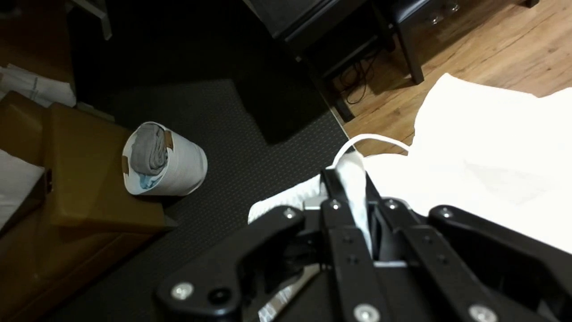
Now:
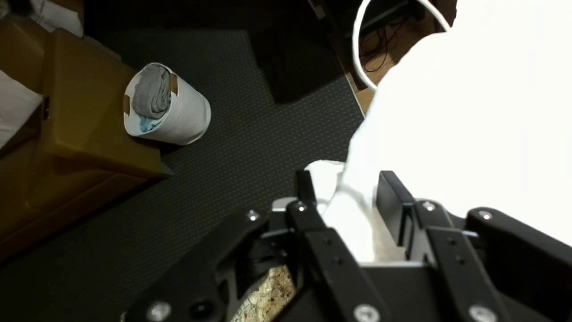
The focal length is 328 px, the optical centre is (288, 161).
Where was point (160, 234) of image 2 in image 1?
hidden
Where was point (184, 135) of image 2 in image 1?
[184, 186]
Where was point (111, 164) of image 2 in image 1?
[116, 225]
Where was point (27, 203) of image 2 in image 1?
[36, 276]
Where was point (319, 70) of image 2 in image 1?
[305, 108]
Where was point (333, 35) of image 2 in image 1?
[313, 74]
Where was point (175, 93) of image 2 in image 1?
[171, 148]
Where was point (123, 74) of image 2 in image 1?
[118, 136]
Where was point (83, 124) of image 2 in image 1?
[86, 191]
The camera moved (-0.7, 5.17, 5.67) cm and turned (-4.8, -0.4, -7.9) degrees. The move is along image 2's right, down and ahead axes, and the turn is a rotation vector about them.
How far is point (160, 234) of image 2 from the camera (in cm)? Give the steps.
In image 1: hidden, so can't triangulate
Estimated depth ~ 196.2 cm
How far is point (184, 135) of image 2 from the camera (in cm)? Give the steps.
In image 1: (184, 186)
Lens distortion: small
Without the rotation = (184, 186) rotated by (4.8, 0.4, 7.9) degrees = (186, 144)
Parallax in y = 144 - 135 = 9 px, too small to triangulate
Estimated depth ~ 190.6 cm
